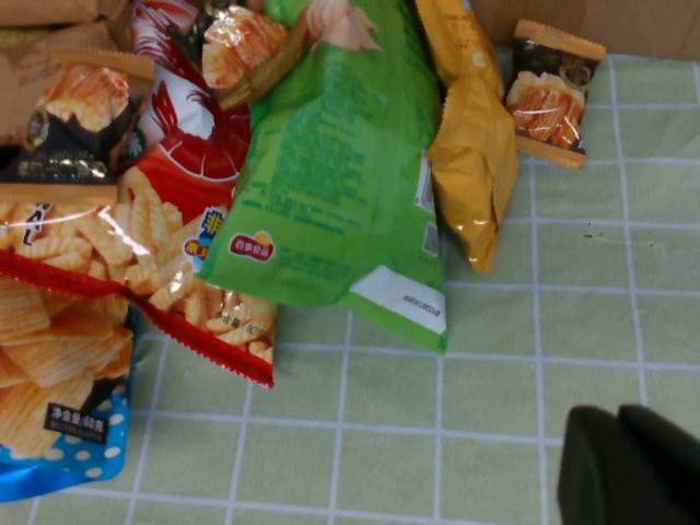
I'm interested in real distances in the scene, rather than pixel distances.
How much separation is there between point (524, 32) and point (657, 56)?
0.301 ft

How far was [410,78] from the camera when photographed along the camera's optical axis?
13.43 inches

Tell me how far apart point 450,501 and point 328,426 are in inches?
2.73

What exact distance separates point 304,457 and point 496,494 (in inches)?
3.72

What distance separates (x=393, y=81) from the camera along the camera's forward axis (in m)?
0.326

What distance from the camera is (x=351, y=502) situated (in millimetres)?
322

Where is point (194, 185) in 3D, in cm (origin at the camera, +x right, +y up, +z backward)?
(-7.7, 4.6, -33.3)

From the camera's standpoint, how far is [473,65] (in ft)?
1.188

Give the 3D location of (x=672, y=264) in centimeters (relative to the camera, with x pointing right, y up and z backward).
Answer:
(17.9, 0.7, -36.9)

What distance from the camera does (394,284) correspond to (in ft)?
1.032

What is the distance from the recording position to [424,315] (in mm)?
329

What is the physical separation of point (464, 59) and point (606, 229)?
125 millimetres

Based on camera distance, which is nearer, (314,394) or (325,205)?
(325,205)

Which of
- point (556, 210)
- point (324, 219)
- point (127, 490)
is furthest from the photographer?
point (556, 210)

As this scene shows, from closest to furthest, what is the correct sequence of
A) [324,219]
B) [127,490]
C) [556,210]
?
[324,219] → [127,490] → [556,210]

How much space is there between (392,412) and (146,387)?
0.131 metres

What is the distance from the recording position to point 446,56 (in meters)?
0.358

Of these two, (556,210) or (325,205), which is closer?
(325,205)

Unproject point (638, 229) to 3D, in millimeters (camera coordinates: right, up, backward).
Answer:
(165, 27, -380)

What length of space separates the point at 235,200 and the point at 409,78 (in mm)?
122

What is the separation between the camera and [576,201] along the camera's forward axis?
15.36 inches

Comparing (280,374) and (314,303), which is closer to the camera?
(314,303)

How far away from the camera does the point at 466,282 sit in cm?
37.1
